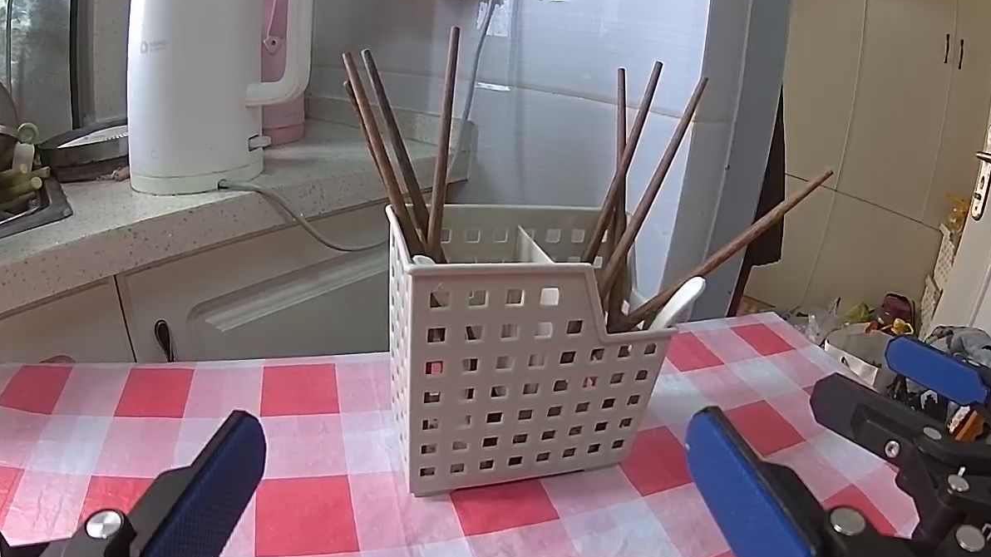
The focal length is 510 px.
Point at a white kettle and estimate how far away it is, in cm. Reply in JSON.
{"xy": [198, 91], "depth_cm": 40.2}
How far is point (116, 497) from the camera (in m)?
0.225
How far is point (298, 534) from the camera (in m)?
0.236
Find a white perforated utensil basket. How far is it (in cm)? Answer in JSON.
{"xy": [512, 379], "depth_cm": 24.7}
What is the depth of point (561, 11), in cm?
53.0
